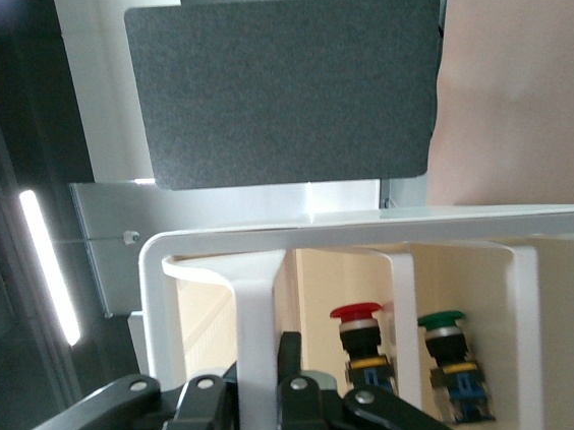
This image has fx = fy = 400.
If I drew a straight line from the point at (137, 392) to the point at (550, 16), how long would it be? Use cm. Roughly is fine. 39 centimeters
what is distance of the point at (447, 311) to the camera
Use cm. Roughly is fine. 30 centimeters.
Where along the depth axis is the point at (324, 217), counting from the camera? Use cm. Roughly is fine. The point at (324, 217) sits about 29 centimeters away.
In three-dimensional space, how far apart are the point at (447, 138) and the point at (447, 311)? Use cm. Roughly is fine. The distance is about 33 centimeters.
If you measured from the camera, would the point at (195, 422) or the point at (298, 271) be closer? The point at (195, 422), I think.
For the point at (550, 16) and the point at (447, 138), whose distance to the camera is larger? The more distant is the point at (447, 138).
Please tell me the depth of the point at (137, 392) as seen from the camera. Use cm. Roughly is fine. Roughly 11 centimeters from the viewpoint.
